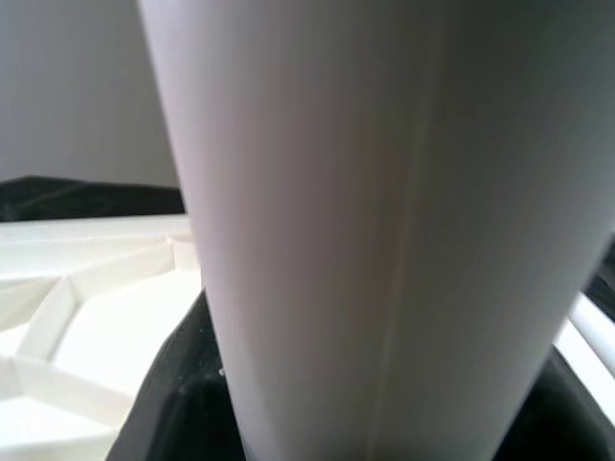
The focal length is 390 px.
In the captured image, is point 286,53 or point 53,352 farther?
point 53,352

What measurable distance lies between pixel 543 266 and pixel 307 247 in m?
0.030

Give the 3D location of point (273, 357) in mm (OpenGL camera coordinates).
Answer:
(-5, -20, -58)

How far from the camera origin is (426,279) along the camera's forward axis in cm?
4.7

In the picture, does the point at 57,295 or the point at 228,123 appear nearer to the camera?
the point at 228,123

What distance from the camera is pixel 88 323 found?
0.310 m

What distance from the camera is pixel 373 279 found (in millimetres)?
48

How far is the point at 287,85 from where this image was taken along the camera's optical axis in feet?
0.132

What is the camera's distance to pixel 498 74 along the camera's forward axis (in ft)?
0.124

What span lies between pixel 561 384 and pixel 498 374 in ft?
0.042

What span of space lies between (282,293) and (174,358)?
25mm

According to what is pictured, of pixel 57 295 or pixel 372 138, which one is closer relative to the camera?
pixel 372 138

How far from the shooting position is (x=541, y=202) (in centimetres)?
4.4

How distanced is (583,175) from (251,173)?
0.126 feet

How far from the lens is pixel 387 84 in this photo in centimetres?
3.9

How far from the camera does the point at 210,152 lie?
1.89 inches

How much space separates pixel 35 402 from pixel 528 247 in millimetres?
288

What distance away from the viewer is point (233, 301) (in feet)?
0.187

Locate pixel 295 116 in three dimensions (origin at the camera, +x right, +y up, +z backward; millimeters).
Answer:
(-1, 11, -41)

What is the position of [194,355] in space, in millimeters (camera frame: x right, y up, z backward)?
(-18, -22, -63)

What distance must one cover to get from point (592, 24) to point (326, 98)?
2.6 centimetres
